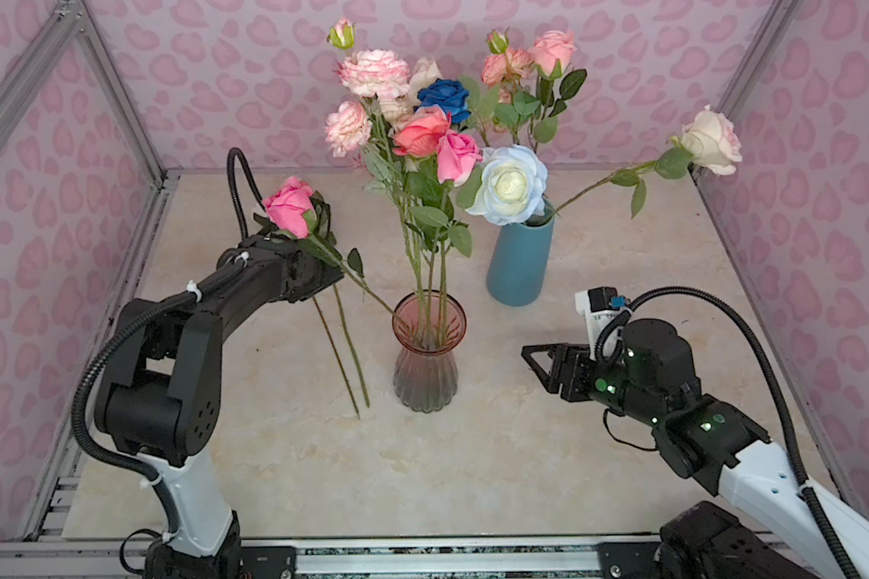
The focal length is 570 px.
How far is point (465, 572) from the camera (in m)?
0.764
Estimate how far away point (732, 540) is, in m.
0.630
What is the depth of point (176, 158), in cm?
125.0
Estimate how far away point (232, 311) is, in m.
0.583
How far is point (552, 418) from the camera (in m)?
0.886
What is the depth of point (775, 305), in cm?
103.7
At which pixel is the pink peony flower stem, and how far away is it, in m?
(370, 79), 0.606 m
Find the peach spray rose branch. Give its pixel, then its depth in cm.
(399, 107), 71.5 cm
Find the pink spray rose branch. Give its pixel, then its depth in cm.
(530, 101), 78.7 cm
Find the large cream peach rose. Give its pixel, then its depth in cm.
(426, 72), 74.8 cm
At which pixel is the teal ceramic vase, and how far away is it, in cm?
(518, 267), 98.8 cm
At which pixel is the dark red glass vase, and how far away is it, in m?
(428, 324), 0.798 m
